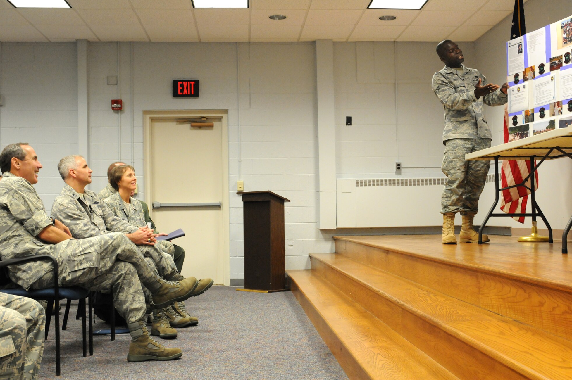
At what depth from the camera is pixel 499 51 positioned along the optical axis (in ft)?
18.2

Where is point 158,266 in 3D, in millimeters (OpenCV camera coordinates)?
(-888, 531, 3365)

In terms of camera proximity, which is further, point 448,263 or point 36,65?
point 36,65

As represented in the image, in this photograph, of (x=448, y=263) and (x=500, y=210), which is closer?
(x=448, y=263)

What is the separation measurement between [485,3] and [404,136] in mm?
1804

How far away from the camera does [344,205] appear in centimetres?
597

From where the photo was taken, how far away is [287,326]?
3.48m

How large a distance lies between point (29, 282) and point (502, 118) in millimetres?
5016

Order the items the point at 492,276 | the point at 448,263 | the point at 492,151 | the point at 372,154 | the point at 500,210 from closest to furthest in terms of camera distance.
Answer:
1. the point at 492,276
2. the point at 448,263
3. the point at 492,151
4. the point at 500,210
5. the point at 372,154

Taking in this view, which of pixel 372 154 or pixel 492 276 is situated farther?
pixel 372 154

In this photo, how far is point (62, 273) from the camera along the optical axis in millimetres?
2492

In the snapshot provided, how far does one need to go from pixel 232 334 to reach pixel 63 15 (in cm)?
396

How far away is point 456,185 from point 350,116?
9.20 ft

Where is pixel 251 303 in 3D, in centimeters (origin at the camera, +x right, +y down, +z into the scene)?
(-33, 106, 451)

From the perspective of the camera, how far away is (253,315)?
12.9 feet

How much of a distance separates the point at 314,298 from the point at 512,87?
2.04 meters

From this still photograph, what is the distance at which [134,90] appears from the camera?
235 inches

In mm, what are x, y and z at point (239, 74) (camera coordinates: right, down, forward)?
(-580, -1448, 6060)

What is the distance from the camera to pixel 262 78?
6095 millimetres

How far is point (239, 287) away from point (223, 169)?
147cm

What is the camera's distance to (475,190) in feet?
11.8

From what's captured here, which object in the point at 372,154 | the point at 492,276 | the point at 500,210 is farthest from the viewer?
the point at 372,154

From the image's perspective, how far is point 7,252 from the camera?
241 centimetres
